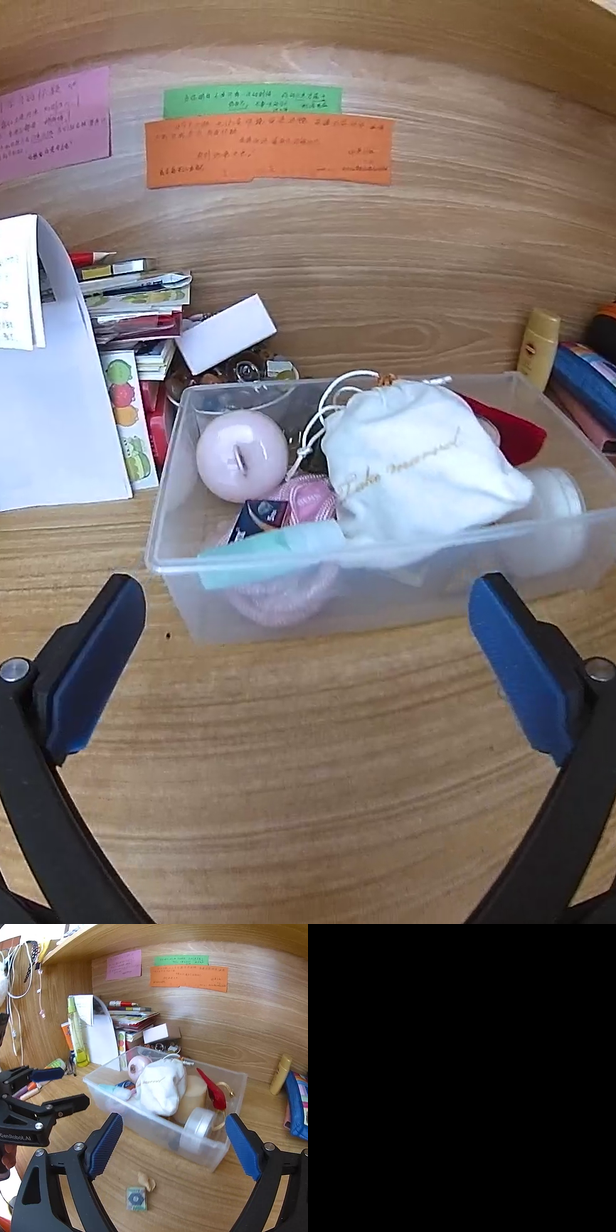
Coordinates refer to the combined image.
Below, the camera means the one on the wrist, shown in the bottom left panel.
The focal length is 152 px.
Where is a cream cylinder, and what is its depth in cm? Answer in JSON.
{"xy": [195, 1094], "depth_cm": 22.4}
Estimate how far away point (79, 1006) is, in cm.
31.2
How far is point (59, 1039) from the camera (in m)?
0.39
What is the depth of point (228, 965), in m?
0.26
